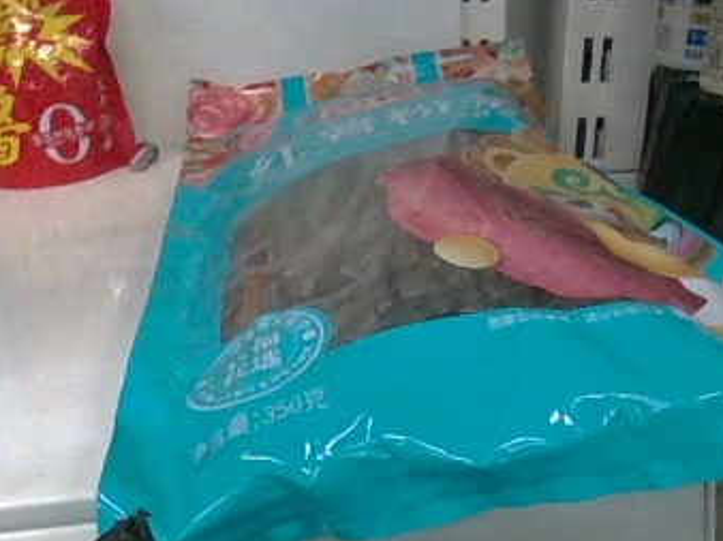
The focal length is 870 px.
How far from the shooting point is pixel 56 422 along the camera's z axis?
10.58 inches

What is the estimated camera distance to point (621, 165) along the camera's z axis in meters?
0.566

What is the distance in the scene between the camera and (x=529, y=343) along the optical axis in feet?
0.709

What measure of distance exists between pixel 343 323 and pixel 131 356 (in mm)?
68

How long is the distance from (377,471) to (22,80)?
0.350 m

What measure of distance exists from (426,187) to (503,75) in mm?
241

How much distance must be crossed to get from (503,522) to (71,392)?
151 millimetres

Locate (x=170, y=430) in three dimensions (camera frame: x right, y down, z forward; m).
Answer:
(-0.050, 0.043, 0.226)

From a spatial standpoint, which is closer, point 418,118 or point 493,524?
point 493,524

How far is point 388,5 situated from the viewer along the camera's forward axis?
51.9cm

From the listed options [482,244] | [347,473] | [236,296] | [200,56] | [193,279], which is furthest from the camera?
[200,56]

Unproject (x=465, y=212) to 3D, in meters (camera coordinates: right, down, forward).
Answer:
(0.034, -0.018, 0.279)

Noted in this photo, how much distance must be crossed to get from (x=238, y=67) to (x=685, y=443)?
390mm

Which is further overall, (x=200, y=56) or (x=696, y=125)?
(x=200, y=56)

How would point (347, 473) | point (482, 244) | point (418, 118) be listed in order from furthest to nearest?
1. point (418, 118)
2. point (482, 244)
3. point (347, 473)

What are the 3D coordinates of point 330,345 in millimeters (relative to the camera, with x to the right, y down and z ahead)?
(-8, 20, 229)

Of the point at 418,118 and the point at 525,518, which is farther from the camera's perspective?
the point at 418,118

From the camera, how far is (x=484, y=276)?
243mm

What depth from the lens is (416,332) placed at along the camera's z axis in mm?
223

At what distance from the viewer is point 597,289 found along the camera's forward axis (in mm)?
237

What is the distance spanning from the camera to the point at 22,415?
0.275 metres

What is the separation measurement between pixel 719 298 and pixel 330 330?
0.374 ft

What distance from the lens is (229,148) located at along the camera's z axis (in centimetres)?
46.7
